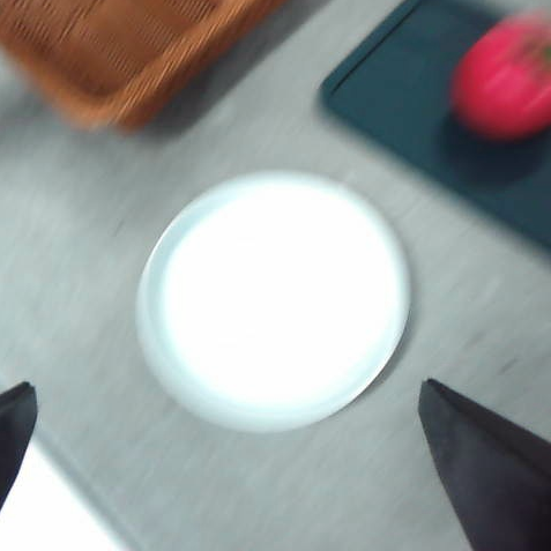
Operator: Would a 0.1 metres slot accommodate the white plate at pixel (273, 299) widthwise?
Robot: No
Operator: How far is the white plate at pixel (273, 299) from where the picture was taken? (Unit: m)
Robot: 0.38 metres
Operator: Estimate the camera's range to the dark tray at pixel (388, 89). (Unit: m)
Robot: 0.42 metres
